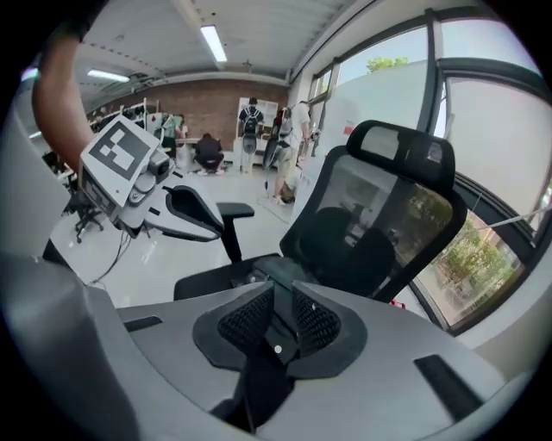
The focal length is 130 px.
depth from camera for point [301, 201]
I need it in mm.
1139mm.
Can you tell how far point [288, 125] is from the camera in mm?
1371mm.
What's the z-distance of point [354, 155] from the camera in mm?
406mm.
closer to camera: point [213, 273] or point [221, 139]?
Point [213, 273].
